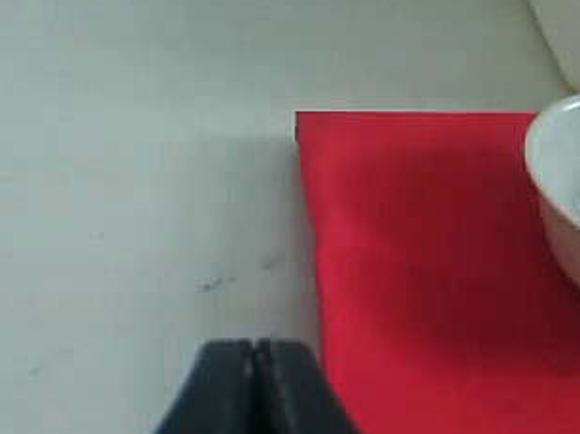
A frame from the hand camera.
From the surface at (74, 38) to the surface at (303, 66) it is 13.6 cm.
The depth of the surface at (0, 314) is 36.5 cm.
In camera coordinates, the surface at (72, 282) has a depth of 38.1 cm.
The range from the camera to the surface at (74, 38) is 53.8 cm.
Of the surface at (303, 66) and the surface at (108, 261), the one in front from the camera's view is the surface at (108, 261).
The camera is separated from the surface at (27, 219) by 40.9 cm.
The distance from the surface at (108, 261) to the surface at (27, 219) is 4.8 cm.
